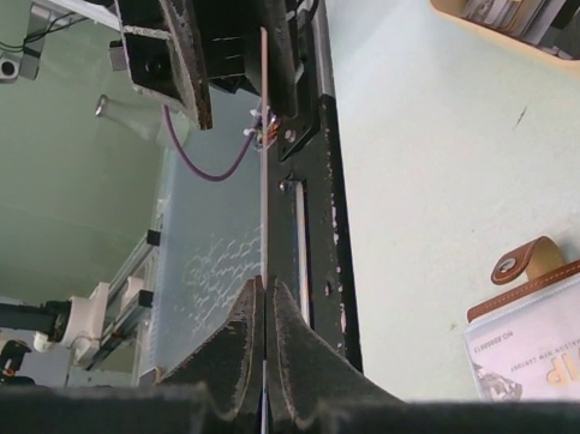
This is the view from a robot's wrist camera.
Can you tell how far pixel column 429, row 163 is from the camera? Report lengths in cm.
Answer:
38.0 centimeters
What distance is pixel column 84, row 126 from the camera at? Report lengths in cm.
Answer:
152.1 centimeters
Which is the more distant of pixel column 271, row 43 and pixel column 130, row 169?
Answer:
pixel column 130, row 169
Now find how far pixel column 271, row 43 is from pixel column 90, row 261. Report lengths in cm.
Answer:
192.5 centimeters
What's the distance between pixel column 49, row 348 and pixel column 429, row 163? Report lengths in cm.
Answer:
98.6 centimeters
